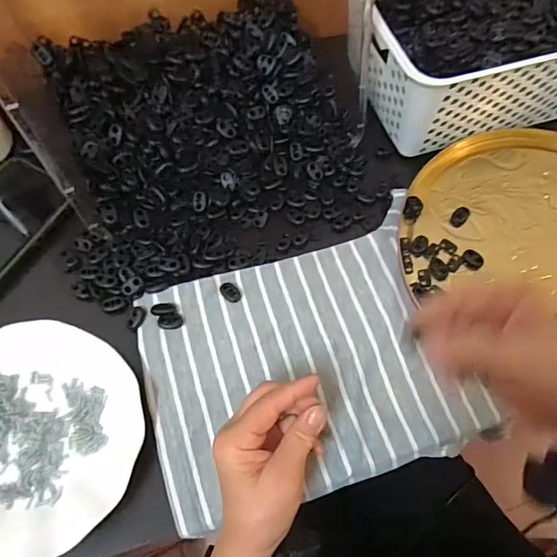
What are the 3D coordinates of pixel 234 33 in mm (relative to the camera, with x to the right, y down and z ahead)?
(-42, -247, 496)

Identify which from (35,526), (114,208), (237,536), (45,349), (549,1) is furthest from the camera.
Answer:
(549,1)

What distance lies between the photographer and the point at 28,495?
358 millimetres

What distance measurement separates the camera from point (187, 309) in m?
0.428

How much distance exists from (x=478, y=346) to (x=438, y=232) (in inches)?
7.57

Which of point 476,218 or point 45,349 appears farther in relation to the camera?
point 476,218

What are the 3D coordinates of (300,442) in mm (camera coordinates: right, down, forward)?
(17, 117, 312)

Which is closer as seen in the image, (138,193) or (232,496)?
(232,496)

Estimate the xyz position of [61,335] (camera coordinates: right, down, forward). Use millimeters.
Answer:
(-184, 51, 405)

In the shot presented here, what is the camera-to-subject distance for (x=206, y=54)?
1.607 ft

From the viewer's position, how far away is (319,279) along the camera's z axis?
438 mm

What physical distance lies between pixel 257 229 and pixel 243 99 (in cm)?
13.5

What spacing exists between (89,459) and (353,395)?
0.222 m

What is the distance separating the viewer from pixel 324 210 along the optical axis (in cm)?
47.2

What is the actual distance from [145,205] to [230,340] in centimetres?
15.8

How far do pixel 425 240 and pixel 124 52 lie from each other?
1.123 feet

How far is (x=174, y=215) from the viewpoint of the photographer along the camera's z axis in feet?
1.528

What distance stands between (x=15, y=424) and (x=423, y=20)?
1.818ft

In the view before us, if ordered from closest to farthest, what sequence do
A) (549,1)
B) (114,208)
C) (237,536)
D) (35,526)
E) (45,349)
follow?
1. (237,536)
2. (35,526)
3. (45,349)
4. (114,208)
5. (549,1)

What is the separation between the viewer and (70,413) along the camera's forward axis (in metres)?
0.387

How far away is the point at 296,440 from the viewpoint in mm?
312

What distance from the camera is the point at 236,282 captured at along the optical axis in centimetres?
43.9
